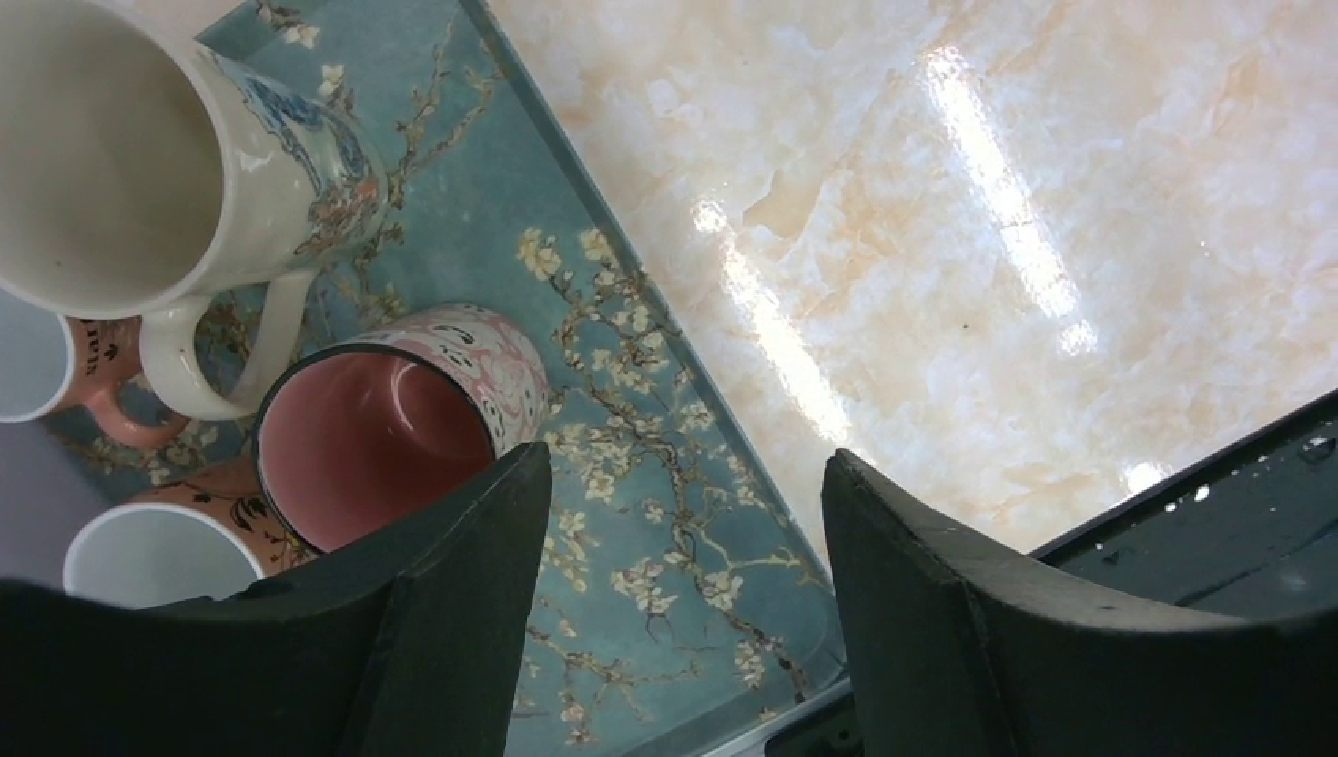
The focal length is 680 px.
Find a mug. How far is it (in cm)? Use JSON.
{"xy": [193, 185], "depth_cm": 29.1}
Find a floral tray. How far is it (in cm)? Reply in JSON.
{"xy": [685, 637], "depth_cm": 39.2}
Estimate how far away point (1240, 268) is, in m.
0.351
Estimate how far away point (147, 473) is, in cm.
36.4
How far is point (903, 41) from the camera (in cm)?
32.3
